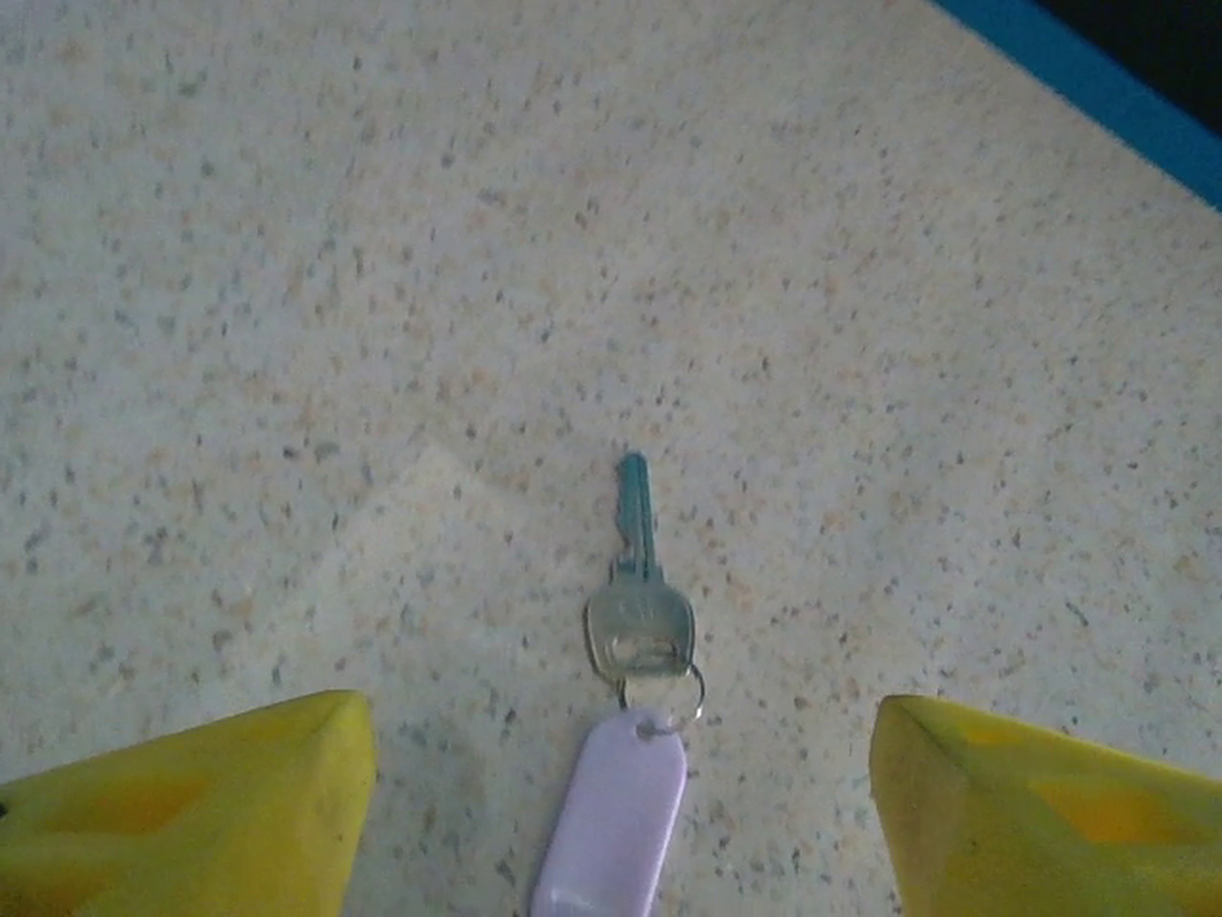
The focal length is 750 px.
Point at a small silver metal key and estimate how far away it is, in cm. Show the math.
Position in the image: (634, 595)
Opposite edges: (640, 455), (640, 677)
Span in pixels = 677 - 455 = 222 px
Actual span ≈ 5.1 cm
Distance = focal length × actual span / span in pixels = 750 × 5.1 / 222 = 17.2 cm
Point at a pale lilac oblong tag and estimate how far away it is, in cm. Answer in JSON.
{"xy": [615, 814], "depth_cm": 14.7}
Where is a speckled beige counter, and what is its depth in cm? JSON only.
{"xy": [289, 230], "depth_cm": 18.1}
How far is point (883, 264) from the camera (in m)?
0.228
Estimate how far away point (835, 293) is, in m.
0.219
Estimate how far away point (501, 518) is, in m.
0.166
